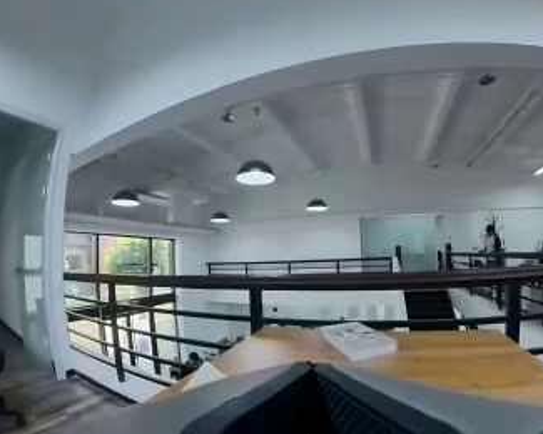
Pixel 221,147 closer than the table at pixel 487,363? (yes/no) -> no
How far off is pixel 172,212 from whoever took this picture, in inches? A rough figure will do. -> 220in
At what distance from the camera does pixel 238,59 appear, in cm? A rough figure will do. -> 154cm
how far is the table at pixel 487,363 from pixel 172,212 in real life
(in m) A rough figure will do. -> 5.84m
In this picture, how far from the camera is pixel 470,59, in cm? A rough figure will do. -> 105cm
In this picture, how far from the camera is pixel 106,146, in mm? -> 2204mm
